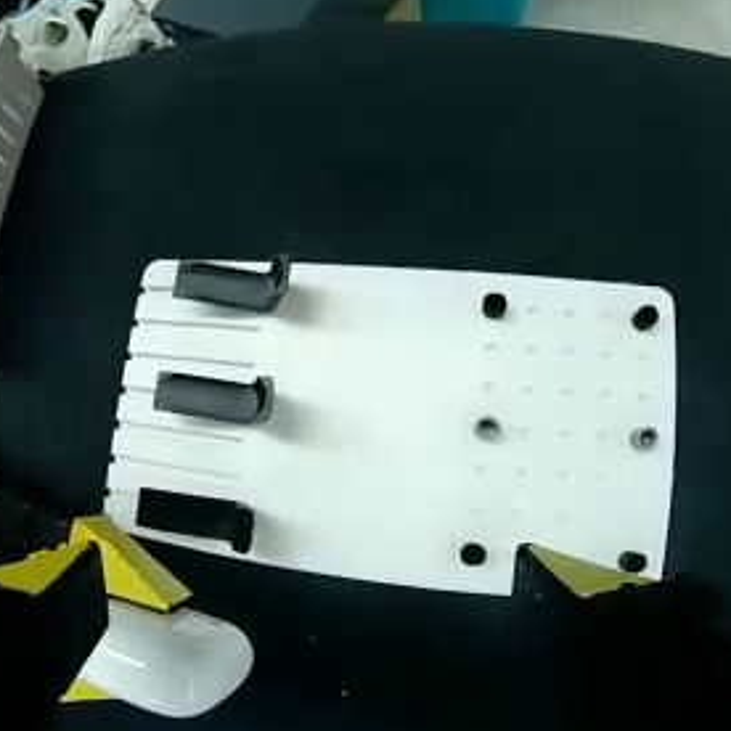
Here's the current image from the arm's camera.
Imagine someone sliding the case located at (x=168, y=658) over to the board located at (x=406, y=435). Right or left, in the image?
right
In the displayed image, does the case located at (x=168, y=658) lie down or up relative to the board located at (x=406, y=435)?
down
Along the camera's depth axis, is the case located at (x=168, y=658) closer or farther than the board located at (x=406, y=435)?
closer
